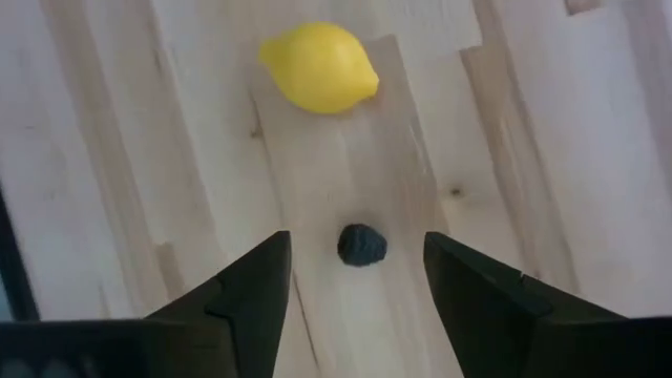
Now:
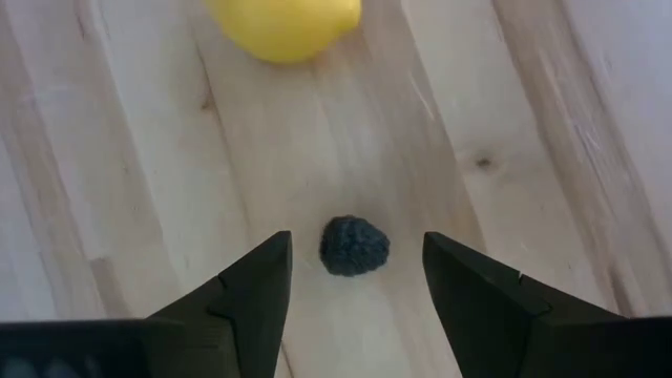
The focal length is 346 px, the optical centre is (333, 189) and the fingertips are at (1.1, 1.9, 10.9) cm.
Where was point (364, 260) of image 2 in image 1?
[369, 256]
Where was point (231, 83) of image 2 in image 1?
[276, 121]
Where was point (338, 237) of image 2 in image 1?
[352, 238]
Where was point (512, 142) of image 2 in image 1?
[476, 179]
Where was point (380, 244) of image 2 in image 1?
[381, 244]
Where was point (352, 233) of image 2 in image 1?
[362, 236]
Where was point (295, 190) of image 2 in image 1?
[320, 202]
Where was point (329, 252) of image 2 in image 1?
[345, 249]
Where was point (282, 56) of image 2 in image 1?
[317, 109]
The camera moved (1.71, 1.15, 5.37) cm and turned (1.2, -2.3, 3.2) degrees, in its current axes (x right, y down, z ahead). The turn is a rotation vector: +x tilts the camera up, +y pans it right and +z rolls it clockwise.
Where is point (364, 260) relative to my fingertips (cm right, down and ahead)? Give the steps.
Same point in image 1: (369, 256)
Lens distortion: small
With the camera's turn undone = (369, 256) rotated by (-1.2, 2.3, -3.2) degrees = (387, 261)
Disparity in x = 387 - 364 = 23 px
Pixels from centre = 387 - 333 = 54 px
Depth = (focal length * move right - pixels from centre * move ahead) / disparity = (346 * 1.71 - 54 * 5.37) / 23 = (591.66 - 289.98) / 23 = 301.68 / 23 = 13.1 cm
Right of the camera = (x - centre x) * depth / focal length = (364 - 333) * 13.1 / 346 = 1.2 cm
Down from the camera = (y - centre y) * depth / focal length = (260 - 189) * 13.1 / 346 = 2.7 cm
From the fingertips = (right, down, depth) - fingertips = (1.2, 2.7, 13.1) - (1.1, 1.9, 10.9) = (0.1, 0.8, 2.2) cm
Between the fingers? no
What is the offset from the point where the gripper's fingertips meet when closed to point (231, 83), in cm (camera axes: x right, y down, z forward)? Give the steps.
Same point in image 1: (276, 121)
Lens distortion: small
With the camera's turn undone = (276, 121) rotated by (-1.2, 2.3, -3.2) degrees = (287, 132)
Disparity in x = 287 - 231 = 56 px
Pixels from centre = 287 - 333 = -46 px
Depth = (focal length * move right - pixels from centre * move ahead) / disparity = (346 * 1.71 - (-46) * 5.37) / 56 = (591.66 - (-247.02)) / 56 = 838.68 / 56 = 15.0 cm
Right of the camera = (x - centre x) * depth / focal length = (231 - 333) * 15.0 / 346 = -4.4 cm
Down from the camera = (y - centre y) * depth / focal length = (83 - 189) * 15.0 / 346 = -4.6 cm
From the fingertips = (right, down, depth) - fingertips = (-4.4, -4.6, 15.0) - (1.1, 1.9, 10.9) = (-5.5, -6.5, 4.1) cm
Between the fingers? no
